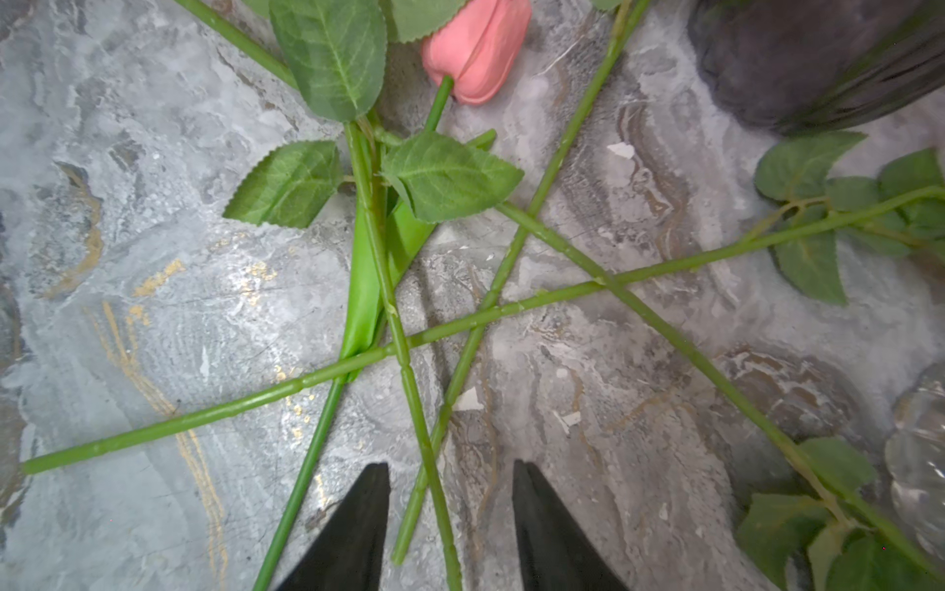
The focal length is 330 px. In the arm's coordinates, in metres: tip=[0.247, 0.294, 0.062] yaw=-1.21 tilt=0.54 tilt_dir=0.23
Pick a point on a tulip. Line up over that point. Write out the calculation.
Tulip: at (474, 48)
Spot straight below the gripper: (446, 425)
Error right in the picture ≈ 0.007 m
Error up in the picture ≈ 0.138 m
Picture right, in the arm's axes = (cos(yaw), sin(yaw)) = (cos(-1.21), sin(-1.21)) = (0.353, -0.936)
Picture up, in the arm's axes = (-sin(yaw), cos(yaw)) = (0.936, 0.353)
Move = error right × picture right + error up × picture up = 0.007 × (0.353, -0.936) + 0.138 × (0.936, 0.353) = (0.132, 0.042) m
Target = tip + move = (0.247, 0.294) + (0.132, 0.042) = (0.379, 0.336) m
Length of the move = √(0.132² + 0.042²) = 0.139 m
Lined up to begin with (within 0.02 m)? 0.139 ≥ 0.02, so no
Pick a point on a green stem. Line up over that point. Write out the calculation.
Green stem: at (247, 44)
Spot straight below the gripper: (446, 425)
Error right in the picture ≈ -0.085 m
Error up in the picture ≈ 0.149 m
Picture right, in the arm's axes = (cos(yaw), sin(yaw)) = (cos(-1.21), sin(-1.21)) = (0.353, -0.936)
Picture up, in the arm's axes = (-sin(yaw), cos(yaw)) = (0.936, 0.353)
Move = error right × picture right + error up × picture up = -0.085 × (0.353, -0.936) + 0.149 × (0.936, 0.353) = (0.109, 0.132) m
Target = tip + move = (0.247, 0.294) + (0.109, 0.132) = (0.356, 0.426) m
Length of the move = √(0.109² + 0.132²) = 0.171 m
Lined up to begin with (within 0.02 m)? 0.171 ≥ 0.02, so no
